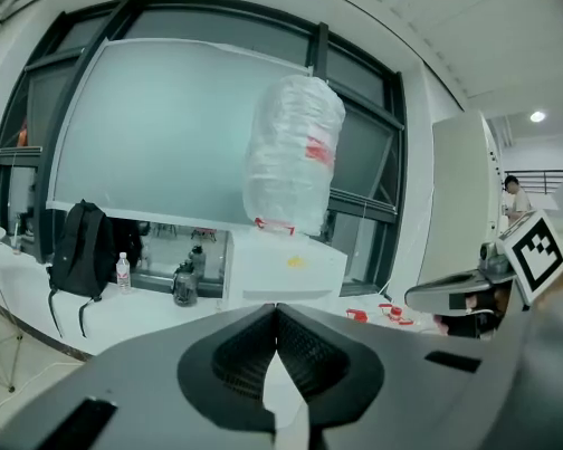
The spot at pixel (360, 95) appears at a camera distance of 102 cm.
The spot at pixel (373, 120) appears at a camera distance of 118 cm.
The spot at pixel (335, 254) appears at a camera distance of 42 cm.
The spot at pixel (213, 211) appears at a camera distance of 91 cm.
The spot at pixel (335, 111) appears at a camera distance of 41 cm.
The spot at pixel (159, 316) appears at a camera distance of 59 cm.
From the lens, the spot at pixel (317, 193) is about 42 cm away.
